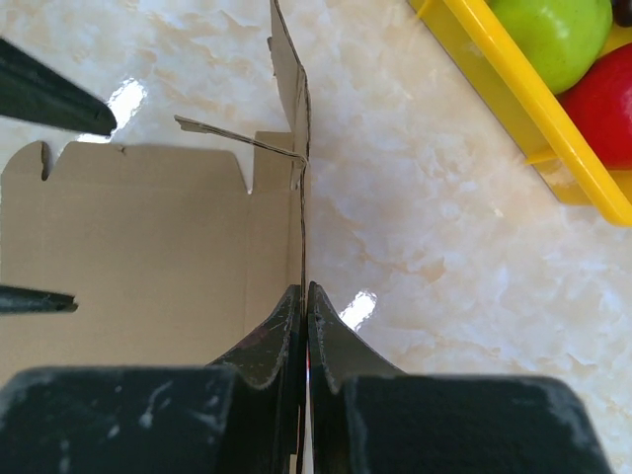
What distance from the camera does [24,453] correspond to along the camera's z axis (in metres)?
0.029

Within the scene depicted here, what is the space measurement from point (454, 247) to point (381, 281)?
5.9 cm

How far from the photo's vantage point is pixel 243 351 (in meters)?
0.084

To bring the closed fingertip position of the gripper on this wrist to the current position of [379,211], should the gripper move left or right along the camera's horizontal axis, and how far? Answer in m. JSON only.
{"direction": "right", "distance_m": 0.049}

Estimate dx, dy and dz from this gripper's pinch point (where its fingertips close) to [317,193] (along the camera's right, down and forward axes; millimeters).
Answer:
(5, -53, 119)

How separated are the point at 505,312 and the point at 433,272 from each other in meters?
0.064

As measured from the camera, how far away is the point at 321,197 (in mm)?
269

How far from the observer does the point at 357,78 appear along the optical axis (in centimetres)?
26.6

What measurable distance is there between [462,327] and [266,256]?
15.2cm

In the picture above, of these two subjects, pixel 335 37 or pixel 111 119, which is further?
pixel 335 37

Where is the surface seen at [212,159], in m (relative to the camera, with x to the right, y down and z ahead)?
(-0.069, -0.054, 0.261)

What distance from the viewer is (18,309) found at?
0.093m

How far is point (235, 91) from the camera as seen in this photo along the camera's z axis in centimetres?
26.0

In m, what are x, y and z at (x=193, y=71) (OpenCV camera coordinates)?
(-0.082, -0.113, 0.257)

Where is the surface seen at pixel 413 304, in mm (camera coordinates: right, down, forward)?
(70, 46, 279)

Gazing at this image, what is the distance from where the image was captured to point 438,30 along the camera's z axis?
25.6 centimetres

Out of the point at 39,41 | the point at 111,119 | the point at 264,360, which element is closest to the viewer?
the point at 264,360

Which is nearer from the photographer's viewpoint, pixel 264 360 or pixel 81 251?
pixel 264 360

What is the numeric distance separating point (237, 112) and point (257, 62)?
0.118 ft

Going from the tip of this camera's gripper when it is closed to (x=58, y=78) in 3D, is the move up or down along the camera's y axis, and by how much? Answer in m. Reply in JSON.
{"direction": "up", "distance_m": 0.064}

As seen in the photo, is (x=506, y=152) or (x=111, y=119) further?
(x=506, y=152)

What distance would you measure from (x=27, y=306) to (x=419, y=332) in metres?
0.242

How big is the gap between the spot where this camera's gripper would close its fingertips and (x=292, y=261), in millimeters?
121

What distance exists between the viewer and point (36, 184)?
253 millimetres

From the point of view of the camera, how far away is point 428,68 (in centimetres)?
27.0

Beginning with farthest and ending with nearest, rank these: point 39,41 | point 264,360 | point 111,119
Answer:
point 39,41 → point 111,119 → point 264,360

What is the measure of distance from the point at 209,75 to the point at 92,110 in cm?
16.4
